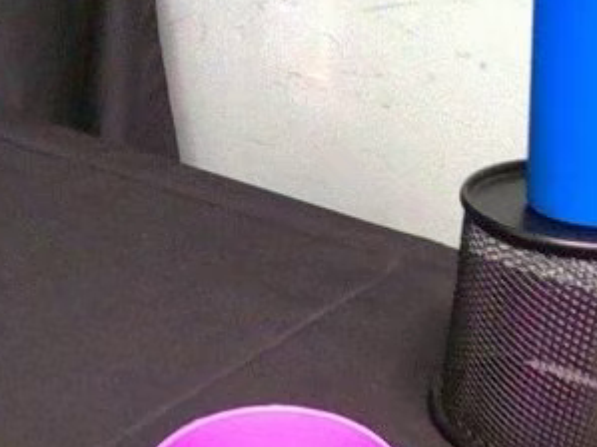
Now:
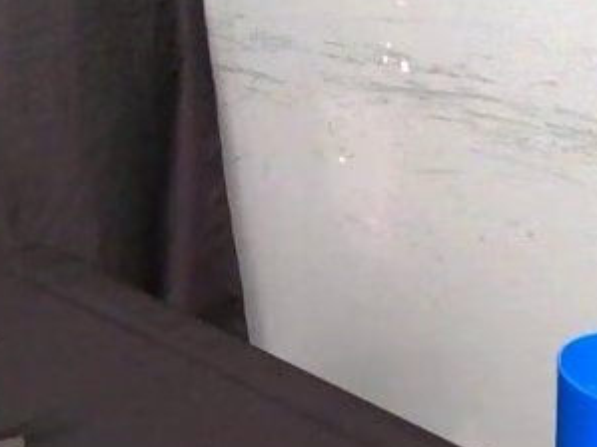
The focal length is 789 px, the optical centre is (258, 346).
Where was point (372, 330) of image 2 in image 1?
[316, 198]
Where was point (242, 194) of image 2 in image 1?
[178, 63]
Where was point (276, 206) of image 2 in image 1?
[214, 72]
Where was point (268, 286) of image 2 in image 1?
[207, 164]
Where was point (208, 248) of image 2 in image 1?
[143, 117]
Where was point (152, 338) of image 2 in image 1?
[77, 161]
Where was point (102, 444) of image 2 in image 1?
[17, 240]
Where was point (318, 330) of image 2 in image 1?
hidden
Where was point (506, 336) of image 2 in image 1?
[456, 184]
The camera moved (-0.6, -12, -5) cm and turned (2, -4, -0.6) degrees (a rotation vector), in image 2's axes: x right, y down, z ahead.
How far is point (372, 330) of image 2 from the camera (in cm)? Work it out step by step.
Same point in image 1: (316, 198)
Lens distortion: small
With the camera's turn undone = (316, 198) rotated by (-2, 4, 0.6) degrees = (373, 226)
Shift in y = 226 - 330 = -104 px
Pixels from centre = 226 - 346 = -120 px
Depth = (focal length · move down - pixels from centre · move ahead) / shift = (789 · (-12) - (-120) · (-5)) / (-104) = (-9468 - 600) / (-104) = -10068 / (-104) = 96.8 cm
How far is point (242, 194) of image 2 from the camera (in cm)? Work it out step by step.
Same point in image 1: (178, 63)
Lens distortion: small
With the camera's turn undone = (178, 63) rotated by (-2, 4, 0.6) degrees = (237, 94)
Shift in y = 94 - 194 = -100 px
Pixels from centre = 94 - 346 = -252 px
Depth = (focal length · move down - pixels from centre · move ahead) / shift = (789 · (-12) - (-252) · (-5)) / (-100) = (-9468 - 1260) / (-100) = -10728 / (-100) = 107.3 cm
